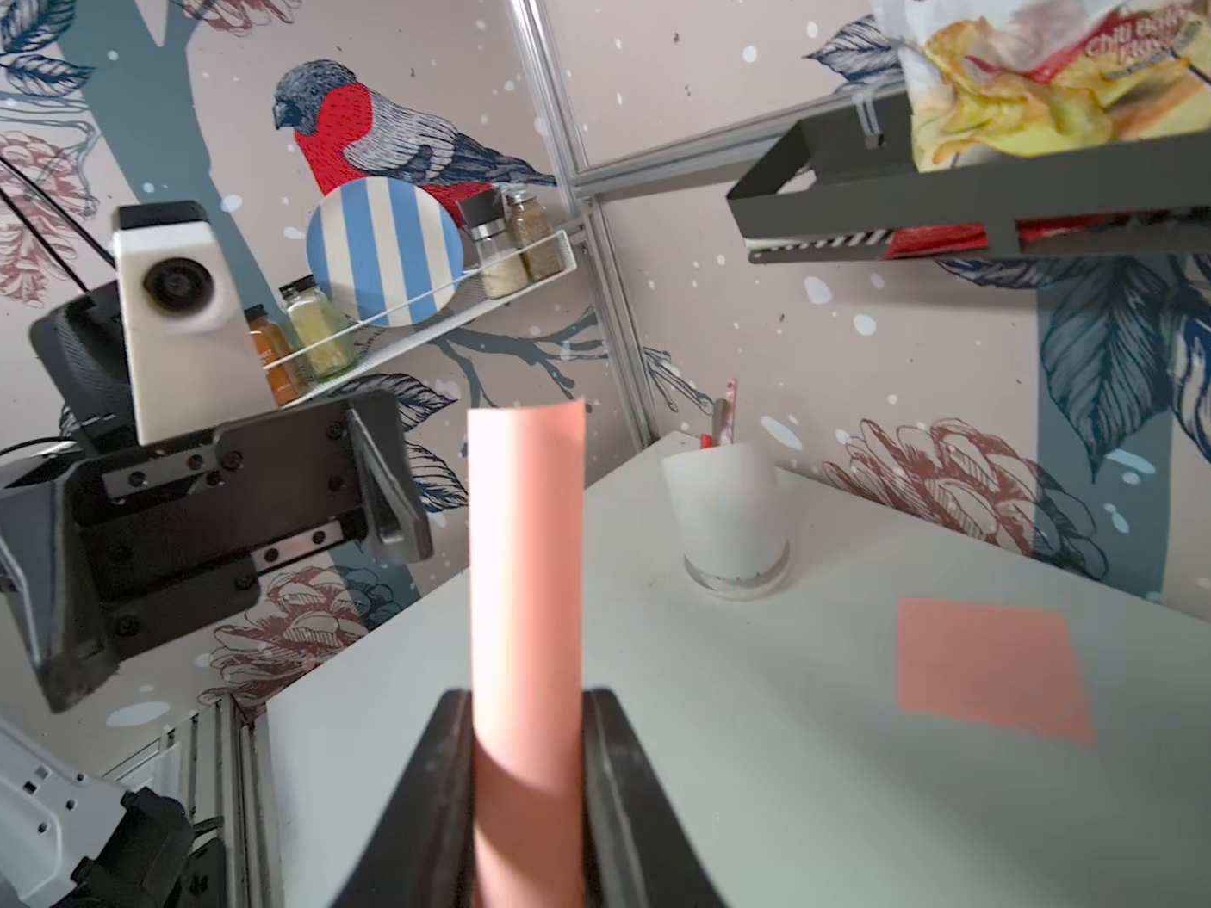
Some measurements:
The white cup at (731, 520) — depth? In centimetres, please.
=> 58.3 cm.
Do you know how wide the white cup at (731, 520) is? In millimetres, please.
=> Close to 104 mm.
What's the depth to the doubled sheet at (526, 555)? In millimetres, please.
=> The camera is 87 mm from the doubled sheet at (526, 555).
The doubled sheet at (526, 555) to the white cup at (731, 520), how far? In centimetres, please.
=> approx 54.8 cm
